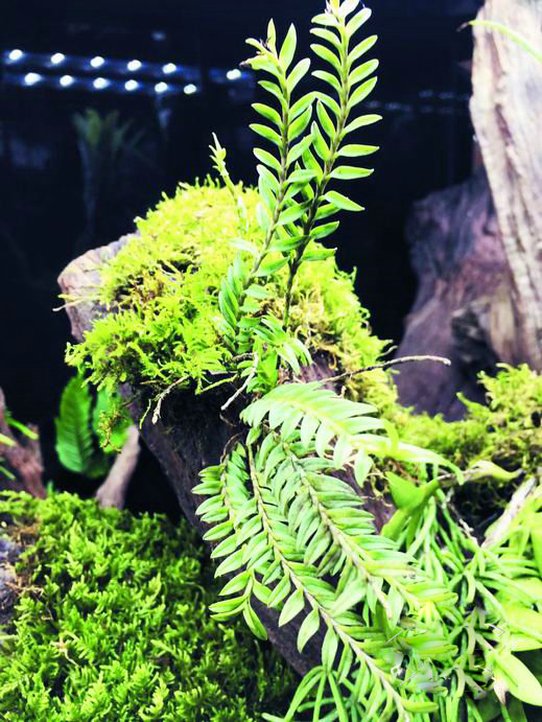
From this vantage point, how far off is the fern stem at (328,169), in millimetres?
Looks like 331 mm.
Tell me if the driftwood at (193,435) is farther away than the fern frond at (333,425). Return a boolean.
true
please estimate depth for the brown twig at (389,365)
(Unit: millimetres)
The brown twig at (389,365) sits about 387 mm away.
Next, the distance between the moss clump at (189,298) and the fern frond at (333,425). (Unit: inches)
Just about 4.4 in.
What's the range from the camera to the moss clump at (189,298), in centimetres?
Its depth is about 39.8 cm.
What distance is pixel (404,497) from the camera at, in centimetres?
39.7 cm from the camera.
